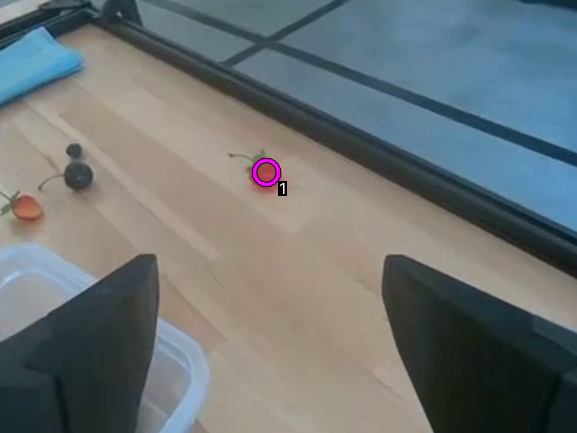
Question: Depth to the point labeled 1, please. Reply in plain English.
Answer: About 424 millimetres.

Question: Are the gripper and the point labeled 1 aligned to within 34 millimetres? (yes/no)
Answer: no

